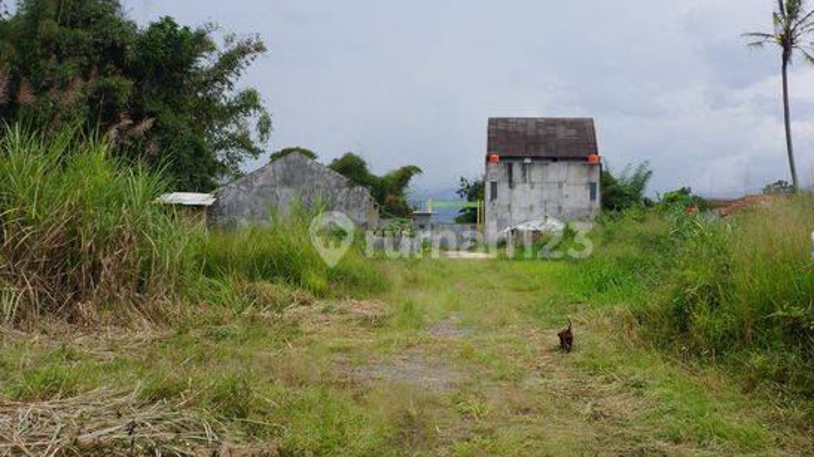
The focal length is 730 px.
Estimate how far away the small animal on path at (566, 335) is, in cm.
589.1
